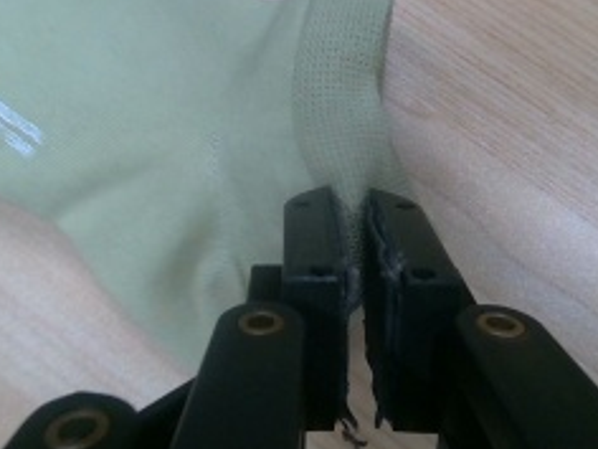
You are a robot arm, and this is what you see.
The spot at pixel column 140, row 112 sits 5.3 in from the camera.
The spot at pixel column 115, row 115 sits 5.3 in from the camera.
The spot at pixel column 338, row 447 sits 5.3 in from the camera.
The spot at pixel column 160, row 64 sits 5.5 in from the camera.
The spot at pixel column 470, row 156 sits 5.7 in from the camera.
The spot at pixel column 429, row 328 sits 3.1 in from the camera.
